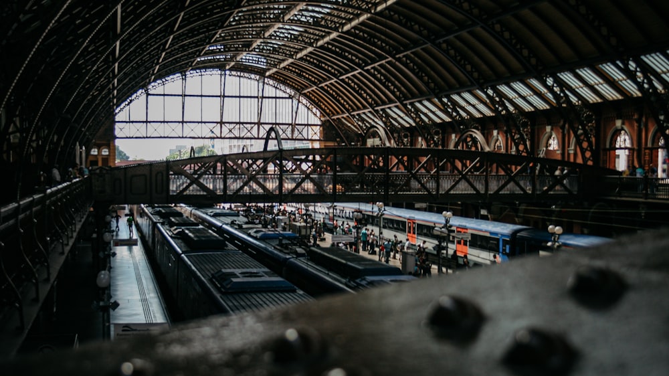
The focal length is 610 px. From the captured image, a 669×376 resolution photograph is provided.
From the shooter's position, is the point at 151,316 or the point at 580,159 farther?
the point at 580,159

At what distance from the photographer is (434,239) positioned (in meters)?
29.4

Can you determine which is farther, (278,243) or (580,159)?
(580,159)

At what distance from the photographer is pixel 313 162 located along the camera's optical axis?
26.0 meters

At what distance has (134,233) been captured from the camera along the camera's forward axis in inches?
1961

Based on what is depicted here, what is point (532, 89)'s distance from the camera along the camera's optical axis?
113 ft

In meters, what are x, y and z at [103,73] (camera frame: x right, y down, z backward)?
(-8.48, -4.21, -22.36)

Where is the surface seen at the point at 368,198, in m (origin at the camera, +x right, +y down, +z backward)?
(1.44, 0.44, -26.06)

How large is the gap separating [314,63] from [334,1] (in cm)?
1581

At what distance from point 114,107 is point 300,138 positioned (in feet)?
71.7

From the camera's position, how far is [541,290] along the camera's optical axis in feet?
3.48

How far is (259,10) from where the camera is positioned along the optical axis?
38.8m

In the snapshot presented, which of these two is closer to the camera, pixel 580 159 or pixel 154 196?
pixel 154 196

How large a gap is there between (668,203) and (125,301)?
22.5 metres

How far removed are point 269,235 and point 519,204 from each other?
19.2m

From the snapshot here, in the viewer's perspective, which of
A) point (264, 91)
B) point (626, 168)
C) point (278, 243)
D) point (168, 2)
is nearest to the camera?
point (278, 243)

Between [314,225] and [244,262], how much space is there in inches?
995

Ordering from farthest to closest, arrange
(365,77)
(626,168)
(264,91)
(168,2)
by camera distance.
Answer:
(264,91) → (365,77) → (626,168) → (168,2)

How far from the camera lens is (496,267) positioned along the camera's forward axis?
3.77 ft

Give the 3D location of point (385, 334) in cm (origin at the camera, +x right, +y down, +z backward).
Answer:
(9, 24, -102)

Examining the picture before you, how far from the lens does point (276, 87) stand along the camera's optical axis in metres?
62.3

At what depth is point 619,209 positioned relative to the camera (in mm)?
27953

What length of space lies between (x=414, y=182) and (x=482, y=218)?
4891 millimetres
